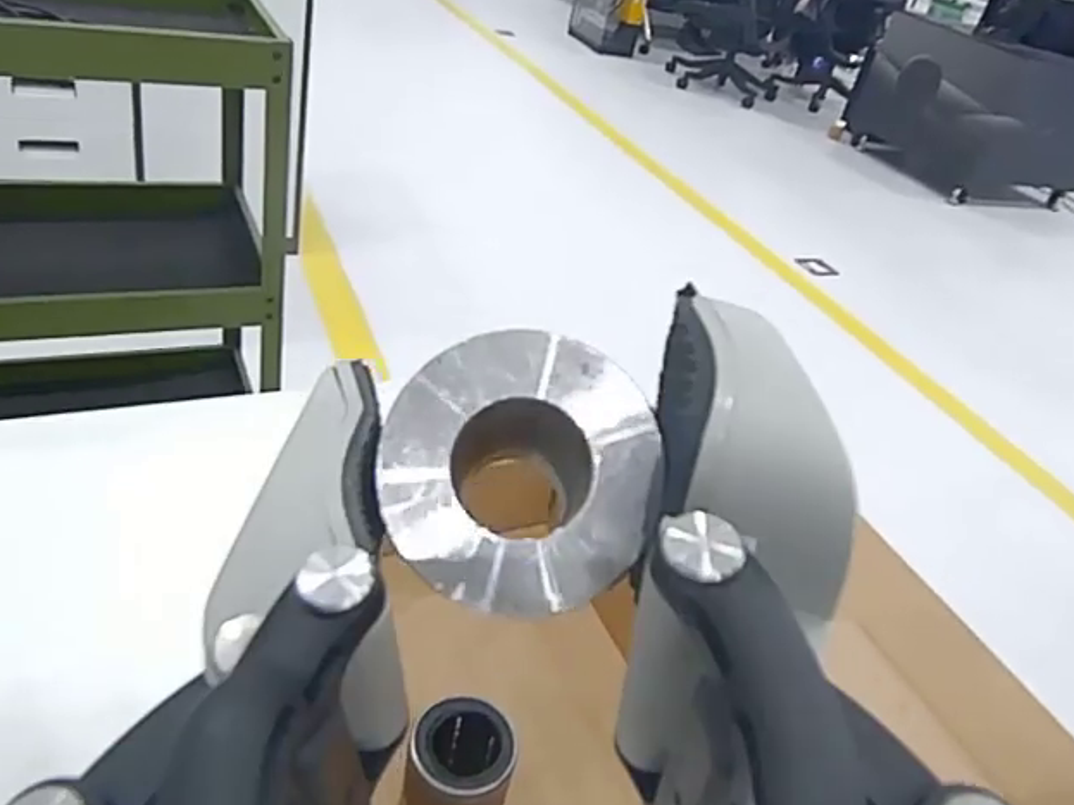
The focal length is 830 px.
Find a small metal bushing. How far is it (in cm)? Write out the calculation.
Location: (464, 743)
Endpoints: (405, 772), (506, 789)
Size in pixels = √((506 − 405)² + (789 − 772)²) = 102 px
Actual size ≈ 4.6 cm
Distance = focal length × actual size / size in pixels = 830 × 4.6 / 102 = 37.4 cm
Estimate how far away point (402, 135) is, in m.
2.75
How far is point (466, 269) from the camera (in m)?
2.10
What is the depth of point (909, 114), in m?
3.36
